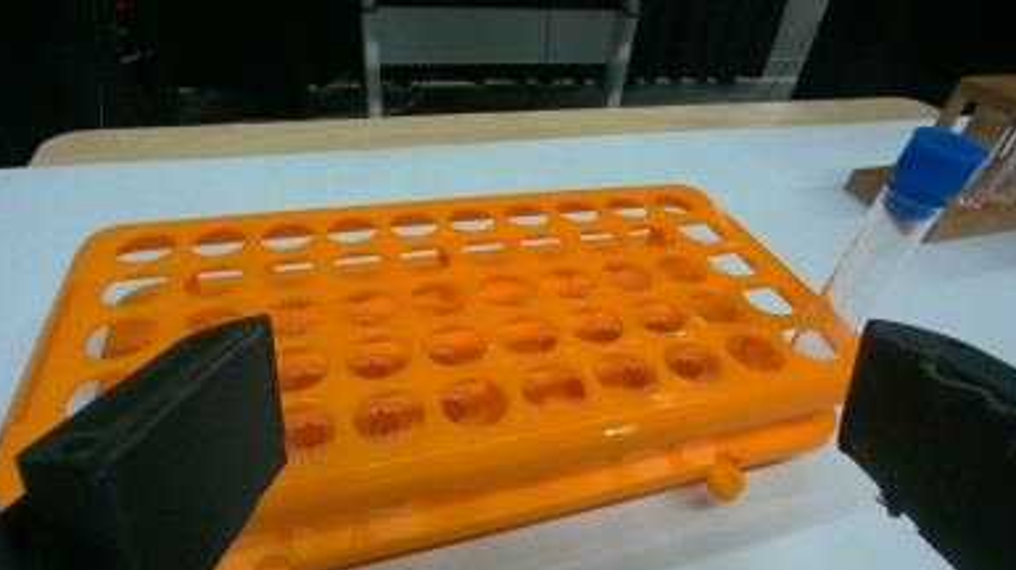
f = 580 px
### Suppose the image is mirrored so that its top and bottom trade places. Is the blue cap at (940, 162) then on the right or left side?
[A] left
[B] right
B

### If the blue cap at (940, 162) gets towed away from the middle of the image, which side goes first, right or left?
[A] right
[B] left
A

